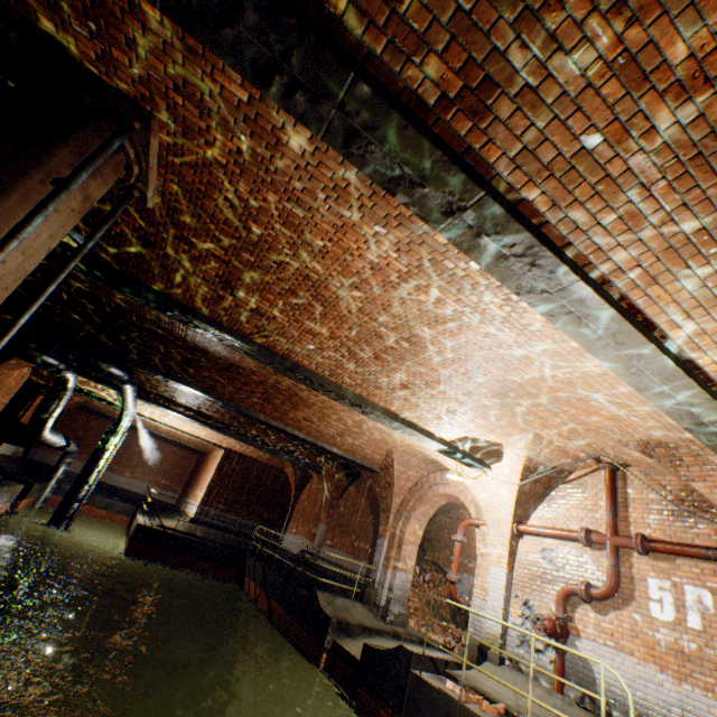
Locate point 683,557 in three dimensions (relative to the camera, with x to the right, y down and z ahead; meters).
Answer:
(5.61, 3.43, 6.18)

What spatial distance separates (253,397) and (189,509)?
1350 centimetres

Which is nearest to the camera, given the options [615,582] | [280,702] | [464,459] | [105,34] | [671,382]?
[105,34]

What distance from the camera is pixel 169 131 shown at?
367 cm

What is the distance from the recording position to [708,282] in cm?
323

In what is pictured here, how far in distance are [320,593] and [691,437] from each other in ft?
32.9

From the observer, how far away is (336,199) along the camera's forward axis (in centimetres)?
364

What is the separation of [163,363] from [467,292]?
29.5ft

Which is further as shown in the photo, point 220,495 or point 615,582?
point 220,495

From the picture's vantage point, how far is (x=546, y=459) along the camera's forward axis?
8.16 m

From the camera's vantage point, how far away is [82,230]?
212 inches

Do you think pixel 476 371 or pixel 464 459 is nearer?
pixel 476 371

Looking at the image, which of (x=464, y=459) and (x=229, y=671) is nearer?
(x=464, y=459)

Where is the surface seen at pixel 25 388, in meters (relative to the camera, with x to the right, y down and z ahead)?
(-15.02, 1.34, 16.16)

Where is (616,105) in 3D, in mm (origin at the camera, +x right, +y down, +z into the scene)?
(1716, -1679, 2383)

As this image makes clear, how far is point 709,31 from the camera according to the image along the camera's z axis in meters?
2.05

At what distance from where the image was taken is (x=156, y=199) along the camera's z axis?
15.4 ft

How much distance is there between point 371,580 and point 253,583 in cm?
589

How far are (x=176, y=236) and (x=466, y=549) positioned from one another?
16.5 m

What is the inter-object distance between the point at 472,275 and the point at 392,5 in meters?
2.34

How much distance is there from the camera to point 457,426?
7941mm

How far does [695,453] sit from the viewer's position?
18.6 feet

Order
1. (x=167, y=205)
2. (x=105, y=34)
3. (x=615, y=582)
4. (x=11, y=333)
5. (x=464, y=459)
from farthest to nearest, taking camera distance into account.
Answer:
(x=464, y=459) → (x=615, y=582) → (x=167, y=205) → (x=11, y=333) → (x=105, y=34)
